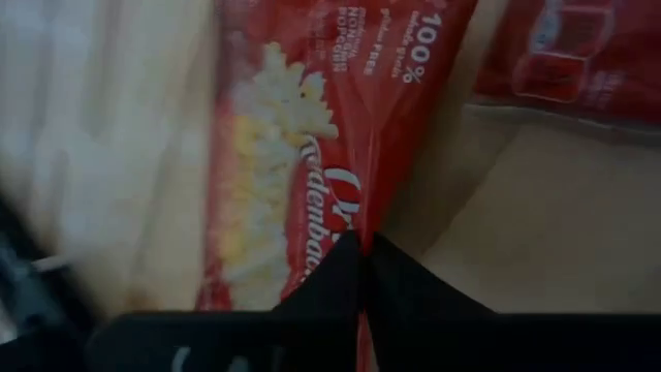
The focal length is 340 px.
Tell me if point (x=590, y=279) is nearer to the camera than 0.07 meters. no
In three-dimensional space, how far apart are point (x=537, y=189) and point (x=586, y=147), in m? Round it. 0.02 meters
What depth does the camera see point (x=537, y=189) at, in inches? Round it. 4 inches
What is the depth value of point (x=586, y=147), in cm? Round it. 10 centimeters
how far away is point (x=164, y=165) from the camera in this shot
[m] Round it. 0.21 meters
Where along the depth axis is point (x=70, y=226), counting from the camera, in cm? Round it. 27 centimeters
